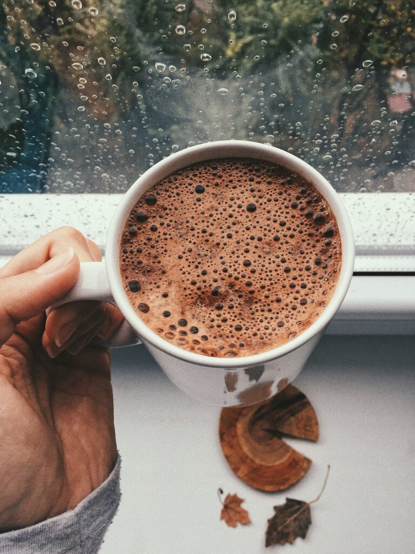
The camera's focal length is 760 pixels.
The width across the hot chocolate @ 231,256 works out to 8.0 cm.
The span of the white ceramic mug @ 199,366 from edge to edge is 9.1 cm.
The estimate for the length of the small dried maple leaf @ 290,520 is 5.3 cm.
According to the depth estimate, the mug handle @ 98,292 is 26.6 cm from the camera.
